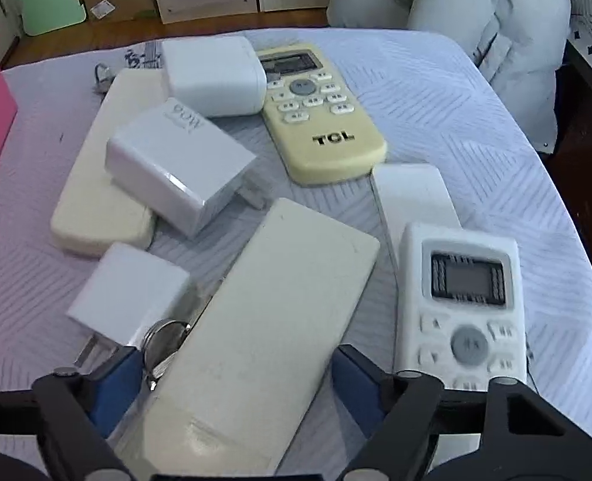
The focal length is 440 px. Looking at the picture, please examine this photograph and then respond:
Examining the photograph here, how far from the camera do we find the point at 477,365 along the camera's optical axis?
14.9cm

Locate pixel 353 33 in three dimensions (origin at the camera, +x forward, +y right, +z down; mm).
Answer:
(322, 50, -166)

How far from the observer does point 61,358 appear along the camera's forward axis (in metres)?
0.168

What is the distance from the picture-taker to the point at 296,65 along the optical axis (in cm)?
26.6

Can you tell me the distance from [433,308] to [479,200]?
0.296 feet

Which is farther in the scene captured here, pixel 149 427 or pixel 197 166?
pixel 197 166

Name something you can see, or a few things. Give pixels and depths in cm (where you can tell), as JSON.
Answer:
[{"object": "pale patterned cloth", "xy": [447, 102], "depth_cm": 27.3}, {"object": "face-down cream remote", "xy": [271, 313], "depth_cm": 16.4}, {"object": "metal ring", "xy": [169, 339]}, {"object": "screen", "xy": [469, 280], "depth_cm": 16.9}, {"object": "yellow TCL remote", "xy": [318, 114], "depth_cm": 23.7}]

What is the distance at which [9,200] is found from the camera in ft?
0.729

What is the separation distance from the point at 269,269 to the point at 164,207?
59mm

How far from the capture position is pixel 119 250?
177 millimetres

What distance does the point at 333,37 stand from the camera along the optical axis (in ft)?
1.039

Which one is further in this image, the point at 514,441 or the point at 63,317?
the point at 63,317

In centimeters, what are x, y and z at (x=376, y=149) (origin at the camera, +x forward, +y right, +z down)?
(22.2, 4.3, -4.7)

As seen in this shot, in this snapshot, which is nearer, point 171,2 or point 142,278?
point 142,278

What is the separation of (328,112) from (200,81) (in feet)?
0.238

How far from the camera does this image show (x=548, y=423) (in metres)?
0.071

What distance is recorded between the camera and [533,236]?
20.9cm

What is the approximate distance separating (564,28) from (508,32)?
0.123 m
